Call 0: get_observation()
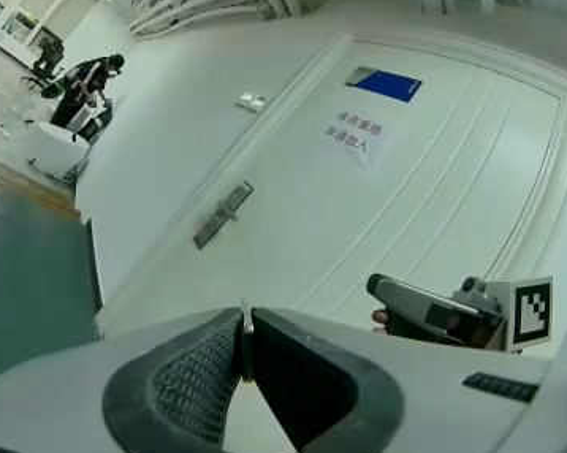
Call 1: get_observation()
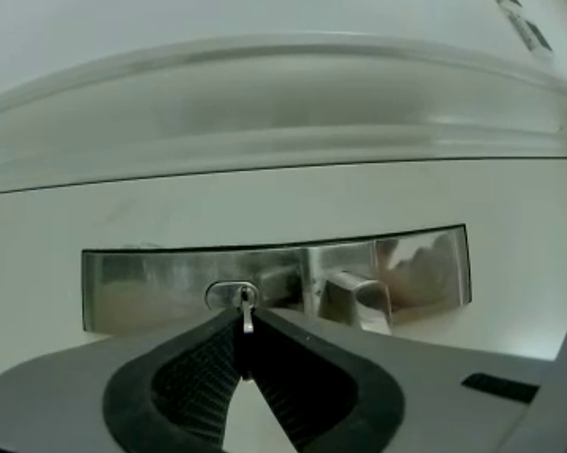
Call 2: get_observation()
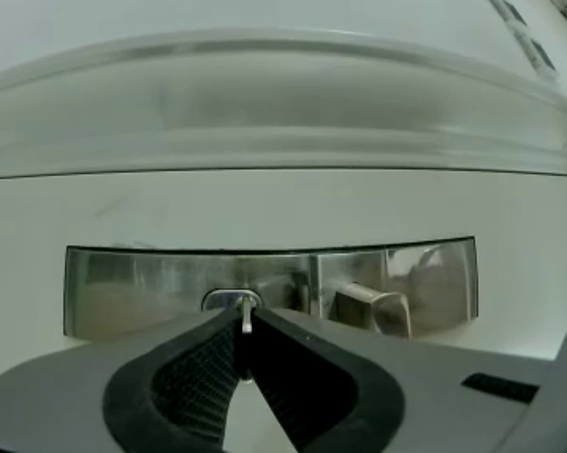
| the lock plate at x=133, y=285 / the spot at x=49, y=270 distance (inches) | 3 |
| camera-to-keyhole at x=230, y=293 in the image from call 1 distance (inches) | 6 |
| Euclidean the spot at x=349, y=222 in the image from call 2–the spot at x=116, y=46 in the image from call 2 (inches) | 9 |
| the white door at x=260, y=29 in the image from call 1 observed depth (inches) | 6 |
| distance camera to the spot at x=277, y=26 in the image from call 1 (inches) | 7 |
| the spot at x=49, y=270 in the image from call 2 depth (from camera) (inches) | 5 |
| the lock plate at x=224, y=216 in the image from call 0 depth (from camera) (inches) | 37 |
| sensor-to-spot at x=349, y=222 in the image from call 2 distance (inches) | 7 |
